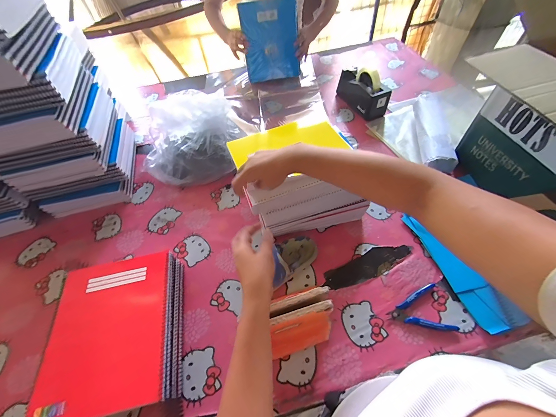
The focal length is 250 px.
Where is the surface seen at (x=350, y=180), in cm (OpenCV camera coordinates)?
(10.9, -4.2, 36.9)

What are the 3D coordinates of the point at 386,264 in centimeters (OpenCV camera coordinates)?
(24.2, 12.6, 55.0)

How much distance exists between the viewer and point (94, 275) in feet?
1.631

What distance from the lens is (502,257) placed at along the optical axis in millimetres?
234

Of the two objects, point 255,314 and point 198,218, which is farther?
point 198,218

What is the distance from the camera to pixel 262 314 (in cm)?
33.7

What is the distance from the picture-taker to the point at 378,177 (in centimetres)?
34.0

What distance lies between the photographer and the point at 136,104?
5.807 feet

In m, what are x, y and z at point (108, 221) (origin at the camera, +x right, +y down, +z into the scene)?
(-0.459, 0.036, 0.669)

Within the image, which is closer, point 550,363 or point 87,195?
point 550,363

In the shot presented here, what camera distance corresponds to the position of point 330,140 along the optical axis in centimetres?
59.4

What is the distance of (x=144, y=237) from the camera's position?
2.115 ft

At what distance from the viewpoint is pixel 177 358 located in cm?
44.1

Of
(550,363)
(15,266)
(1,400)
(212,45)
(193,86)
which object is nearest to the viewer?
(550,363)

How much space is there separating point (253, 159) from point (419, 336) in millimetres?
448

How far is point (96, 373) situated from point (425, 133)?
0.921 metres

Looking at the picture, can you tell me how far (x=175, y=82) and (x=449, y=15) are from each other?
195.3cm

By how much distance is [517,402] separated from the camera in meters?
0.174

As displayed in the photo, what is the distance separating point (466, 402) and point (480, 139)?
0.636 m

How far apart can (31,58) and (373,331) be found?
78.7 centimetres

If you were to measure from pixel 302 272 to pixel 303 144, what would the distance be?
0.974 feet

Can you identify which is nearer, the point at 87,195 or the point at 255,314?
the point at 255,314

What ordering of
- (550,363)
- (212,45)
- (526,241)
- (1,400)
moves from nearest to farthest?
(550,363) → (526,241) → (1,400) → (212,45)
